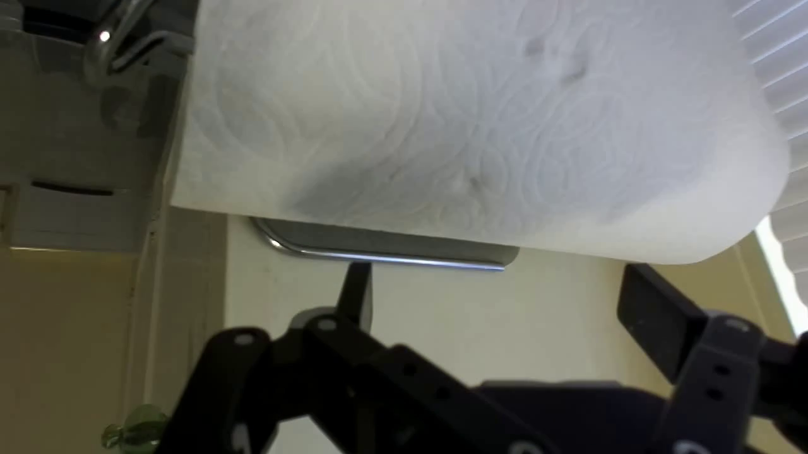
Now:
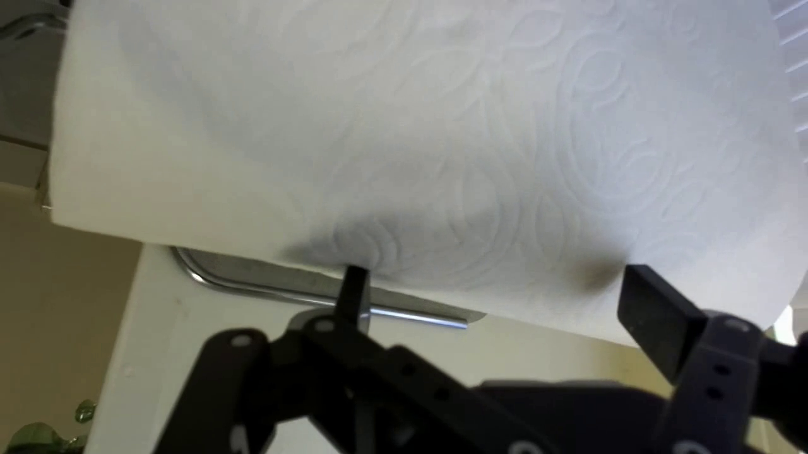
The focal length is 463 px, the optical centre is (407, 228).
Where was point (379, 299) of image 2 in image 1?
[429, 252]
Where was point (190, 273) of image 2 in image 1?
[273, 243]
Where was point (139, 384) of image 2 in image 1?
hidden
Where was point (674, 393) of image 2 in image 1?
on the gripper
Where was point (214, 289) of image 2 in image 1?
[295, 256]
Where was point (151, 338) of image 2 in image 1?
[253, 303]
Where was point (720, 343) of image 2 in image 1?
on the gripper
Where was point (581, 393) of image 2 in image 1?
on the gripper
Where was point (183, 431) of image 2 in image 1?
on the gripper
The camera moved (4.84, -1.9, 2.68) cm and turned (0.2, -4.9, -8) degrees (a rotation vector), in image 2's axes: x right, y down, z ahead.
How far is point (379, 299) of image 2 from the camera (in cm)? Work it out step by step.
Match in image 1: (429, 252)
Lens distortion: small
With the camera's turn undone = (429, 252) rotated by (-0.2, 4.9, 8) degrees = (465, 259)
Shift in x = 465 − 379 = 86 px
Pixels from centre = 465 − 407 = 58 px
Depth = (focal length × move right − pixels from centre × move ahead) / shift = (463 × 4.84 − 58 × 2.68) / 86 = (2240.92 − 155.44) / 86 = 2085.48 / 86 = 24.2 cm
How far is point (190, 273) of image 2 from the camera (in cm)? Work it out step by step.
Match in image 1: (273, 243)
Lens distortion: small
With the camera's turn undone = (273, 243) rotated by (-0.2, 4.9, 8) degrees = (314, 229)
Shift in x = 314 − 190 = 124 px
Pixels from centre = 314 − 407 = -93 px
Depth = (focal length × move right − pixels from centre × move ahead) / shift = (463 × 4.84 − (-93) × 2.68) / 124 = (2240.92 − (-249.24)) / 124 = 2490.16 / 124 = 20.1 cm
